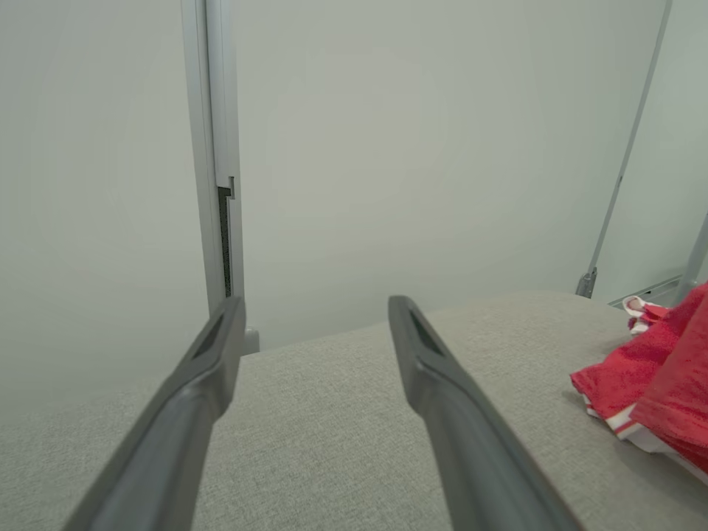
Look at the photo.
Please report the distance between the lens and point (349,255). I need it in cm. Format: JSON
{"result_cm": 68.6}
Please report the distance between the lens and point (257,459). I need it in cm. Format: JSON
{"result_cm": 21.9}
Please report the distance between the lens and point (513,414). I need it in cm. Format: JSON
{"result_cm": 27.4}
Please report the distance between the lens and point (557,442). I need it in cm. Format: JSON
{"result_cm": 25.2}
